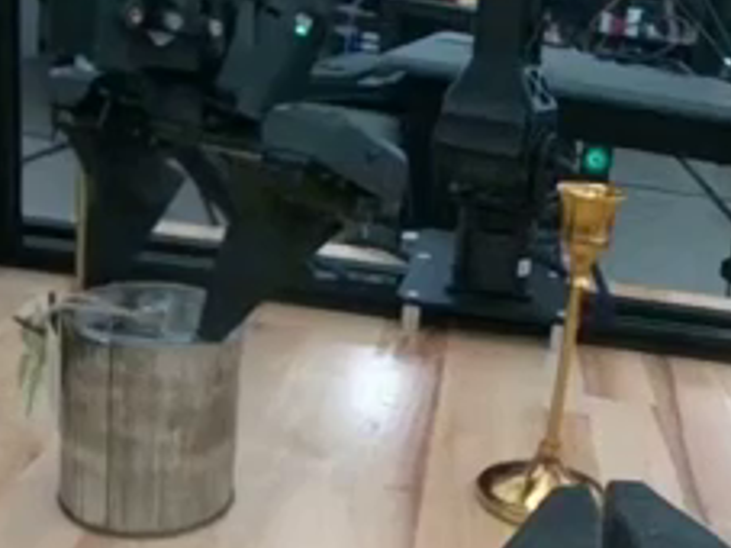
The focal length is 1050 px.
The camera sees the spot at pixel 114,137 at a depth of 48.7 cm.
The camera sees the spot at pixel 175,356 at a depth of 43.5 cm.
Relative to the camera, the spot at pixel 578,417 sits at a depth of 62.1 cm.
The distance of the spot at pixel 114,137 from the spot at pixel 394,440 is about 21.2 cm.
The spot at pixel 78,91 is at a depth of 48.8 cm.
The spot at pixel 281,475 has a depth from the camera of 52.3 cm.
